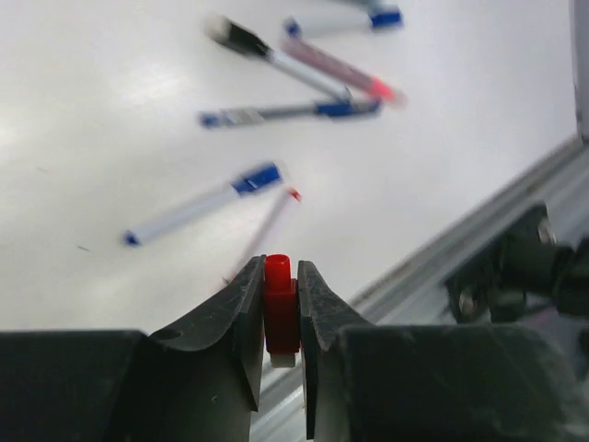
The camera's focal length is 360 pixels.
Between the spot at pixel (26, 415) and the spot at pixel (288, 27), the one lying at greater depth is the spot at pixel (288, 27).
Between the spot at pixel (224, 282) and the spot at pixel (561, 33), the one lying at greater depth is the spot at pixel (561, 33).
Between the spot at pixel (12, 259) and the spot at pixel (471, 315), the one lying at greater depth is the spot at pixel (471, 315).
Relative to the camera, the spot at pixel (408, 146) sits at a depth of 32.1 centimeters.
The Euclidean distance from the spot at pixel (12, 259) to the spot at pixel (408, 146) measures 29.5 centimeters.
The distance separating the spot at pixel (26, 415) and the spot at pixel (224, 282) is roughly 21.8 centimeters.
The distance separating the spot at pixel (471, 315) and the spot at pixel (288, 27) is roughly 35.0 centimeters.
